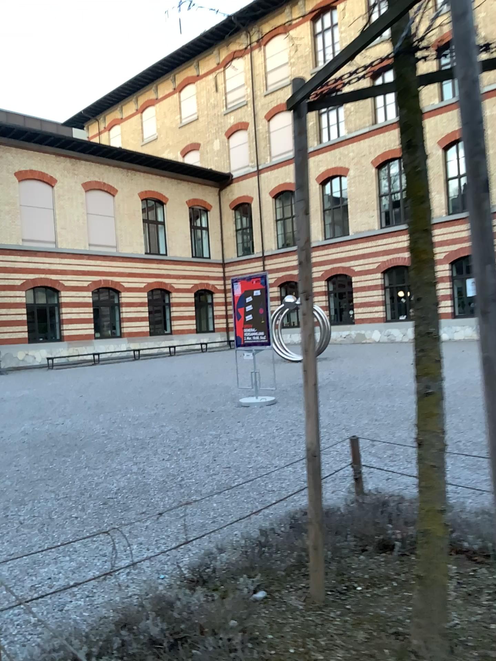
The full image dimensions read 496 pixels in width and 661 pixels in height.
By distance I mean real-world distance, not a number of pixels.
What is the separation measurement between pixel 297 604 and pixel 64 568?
1.68 m

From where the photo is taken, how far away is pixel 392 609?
260 centimetres

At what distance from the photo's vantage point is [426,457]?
86.8 inches

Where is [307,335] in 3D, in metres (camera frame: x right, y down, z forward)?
(0.28, 0.06, 2.55)

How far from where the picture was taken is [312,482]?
2738 millimetres

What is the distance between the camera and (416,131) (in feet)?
7.02

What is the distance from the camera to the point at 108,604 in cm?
282

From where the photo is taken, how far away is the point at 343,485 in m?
4.15

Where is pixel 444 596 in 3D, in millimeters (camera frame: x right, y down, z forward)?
(815, 1128, 2268)

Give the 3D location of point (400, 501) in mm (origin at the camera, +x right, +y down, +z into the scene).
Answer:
(988, 1143, 3535)

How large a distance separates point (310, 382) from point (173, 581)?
1284 millimetres

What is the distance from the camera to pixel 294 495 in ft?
13.8

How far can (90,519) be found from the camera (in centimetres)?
443

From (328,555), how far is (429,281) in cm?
184

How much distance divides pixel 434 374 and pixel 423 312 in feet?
0.78

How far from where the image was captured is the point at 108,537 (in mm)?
4078
